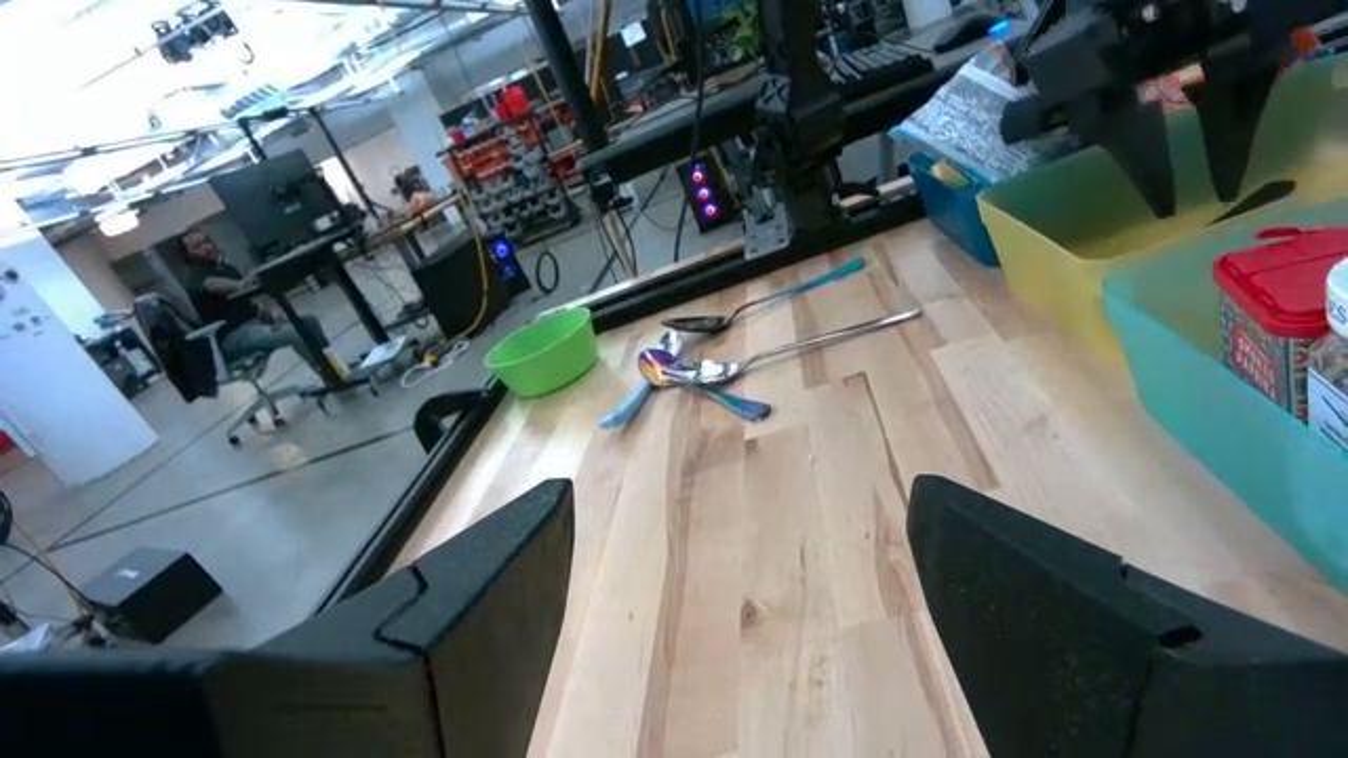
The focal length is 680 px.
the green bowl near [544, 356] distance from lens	26.9 inches
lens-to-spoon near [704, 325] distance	26.1 inches
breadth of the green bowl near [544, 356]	4.2 inches
